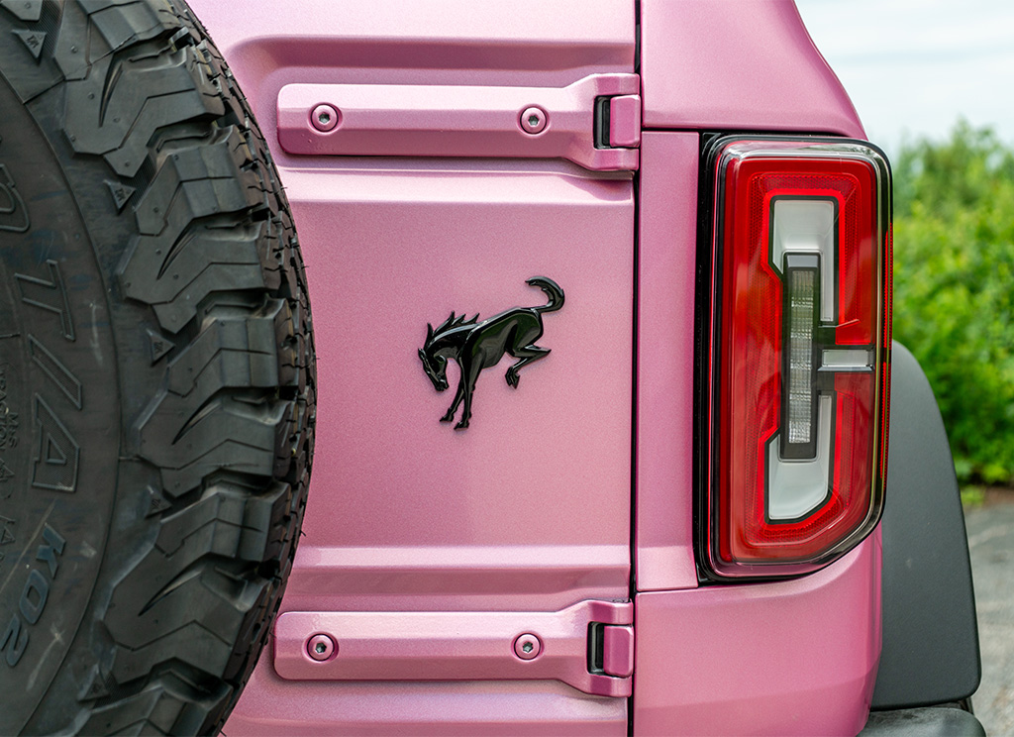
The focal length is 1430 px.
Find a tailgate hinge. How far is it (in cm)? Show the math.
Pixel: (469, 120)
Edges: (278, 120), (640, 123)
Apparent size = √((640 − 278)² + (123 − 120)²) = 362 px
Actual size ≈ 29.3 cm
Distance = focal length × actual size / apparent size = 1430 × 29.3 / 362 = 115.7 cm
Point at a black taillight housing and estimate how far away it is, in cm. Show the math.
Pixel: (793, 352)
Edges: (784, 574), (802, 139)
Apparent size = √((802 − 784)² + (574 − 139)²) = 435 px
Actual size ≈ 35.1 cm
Distance = focal length × actual size / apparent size = 1430 × 35.1 / 435 = 115.4 cm
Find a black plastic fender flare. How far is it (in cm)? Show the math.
Pixel: (924, 556)
Edges: (902, 346), (930, 701)
Apparent size = √((930 − 902)² + (701 − 346)²) = 356 px
Actual size ≈ 34.6 cm
Distance = focal length × actual size / apparent size = 1430 × 34.6 / 356 = 139.0 cm
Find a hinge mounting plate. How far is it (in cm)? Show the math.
Pixel: (465, 647)
Edges: (277, 644), (630, 647)
Apparent size = √((630 − 277)² + (647 − 644)²) = 353 px
Actual size ≈ 29.3 cm
Distance = focal length × actual size / apparent size = 1430 × 29.3 / 353 = 118.7 cm
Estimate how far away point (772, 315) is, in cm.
114.3
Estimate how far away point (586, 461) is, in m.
1.18
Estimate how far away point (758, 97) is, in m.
1.17
